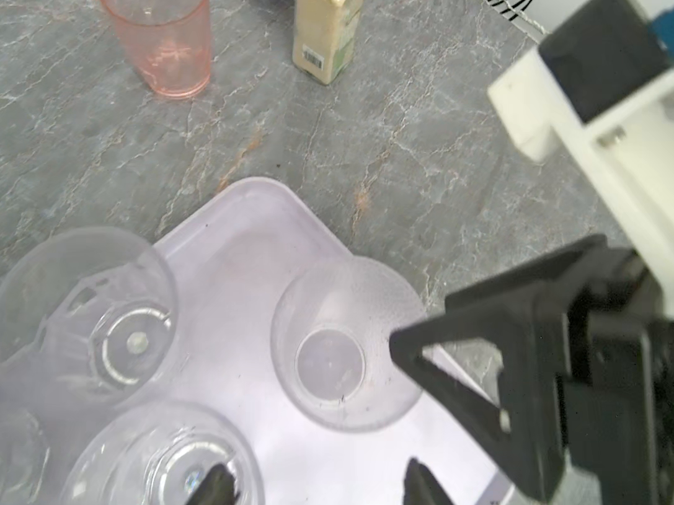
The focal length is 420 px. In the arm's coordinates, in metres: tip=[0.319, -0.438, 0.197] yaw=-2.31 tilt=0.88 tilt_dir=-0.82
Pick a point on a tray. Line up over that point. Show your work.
Tray: at (244, 227)
Going straight down, the gripper lands at: (289, 455)
Offset right in the image ≈ -0.037 m
Offset up in the image ≈ 0.146 m
Image right, in the arm's axes = (cos(yaw), sin(yaw)) = (cos(-2.31), sin(-2.31)) = (-0.674, -0.739)
Image up, in the arm's axes = (-sin(yaw), cos(yaw)) = (0.739, -0.674)
Move = offset right × image right + offset up × image up = -0.037 × (-0.674, -0.739) + 0.146 × (0.739, -0.674) = (0.133, -0.071) m
Goal = tip + move = (0.319, -0.438) + (0.133, -0.071) = (0.452, -0.509) m
Distance to move = √(0.133² + (-0.071)²) = 0.151 m
Lined up already (within 0.02 m)? 0.151 ≥ 0.02, so no
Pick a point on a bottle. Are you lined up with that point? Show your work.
Bottle: at (330, 8)
Going straight down, the gripper lands at: (289, 455)
Offset right in the image ≈ 0.021 m
Offset up in the image ≈ 0.276 m
Image right, in the arm's axes = (cos(yaw), sin(yaw)) = (cos(-2.31), sin(-2.31)) = (-0.674, -0.739)
Image up, in the arm's axes = (-sin(yaw), cos(yaw)) = (0.739, -0.674)
Move = offset right × image right + offset up × image up = 0.021 × (-0.674, -0.739) + 0.276 × (0.739, -0.674) = (0.190, -0.202) m
Goal = tip + move = (0.319, -0.438) + (0.190, -0.202) = (0.509, -0.640) m
Distance to move = √(0.190² + (-0.202)²) = 0.277 m
Lined up (within 0.02 m)? 0.277 ≥ 0.02, so no
